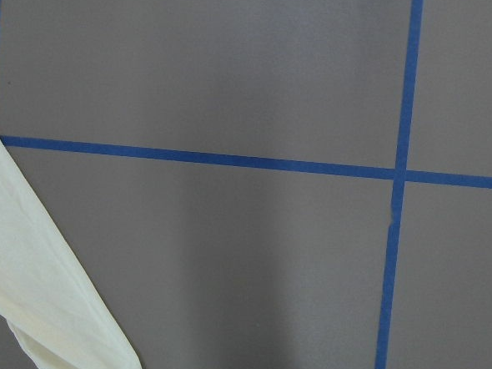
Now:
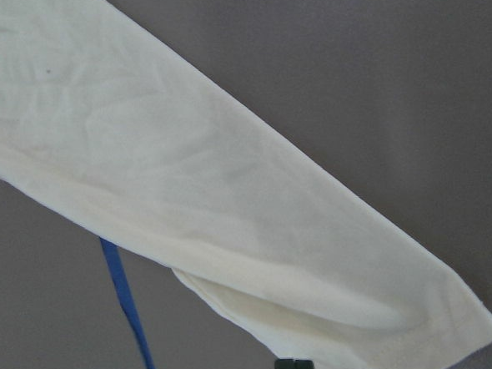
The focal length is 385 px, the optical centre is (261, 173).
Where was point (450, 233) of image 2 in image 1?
[144, 341]
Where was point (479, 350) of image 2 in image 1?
out of view
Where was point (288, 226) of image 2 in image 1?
[73, 313]
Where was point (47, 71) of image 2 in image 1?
out of view
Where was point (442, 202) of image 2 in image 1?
[145, 326]
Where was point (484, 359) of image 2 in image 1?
out of view
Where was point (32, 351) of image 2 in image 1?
out of view
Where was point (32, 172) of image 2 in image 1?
out of view
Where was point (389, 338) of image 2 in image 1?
out of view
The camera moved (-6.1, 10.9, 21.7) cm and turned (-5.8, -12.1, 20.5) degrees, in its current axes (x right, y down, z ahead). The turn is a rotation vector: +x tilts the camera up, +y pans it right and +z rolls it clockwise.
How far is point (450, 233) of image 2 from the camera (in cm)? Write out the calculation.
Same point in image 1: (144, 341)
Lens distortion: small
Without the rotation = (144, 341) rotated by (5.8, 12.1, -20.5) degrees = (284, 308)
Parallax in x = 284 - 450 = -166 px
Pixels from centre = 284 - 261 = 23 px
Depth = (focal length * move right - pixels from centre * move ahead) / parallax = (385 * (-6.1) - 23 * 21.7) / (-166) = (-2348.5 - 499.1) / (-166) = -2847.6 / (-166) = 17.2 cm
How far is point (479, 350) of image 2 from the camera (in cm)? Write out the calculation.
Same point in image 1: out of view, so can't triangulate
Depth by eye ~ 17.8 cm
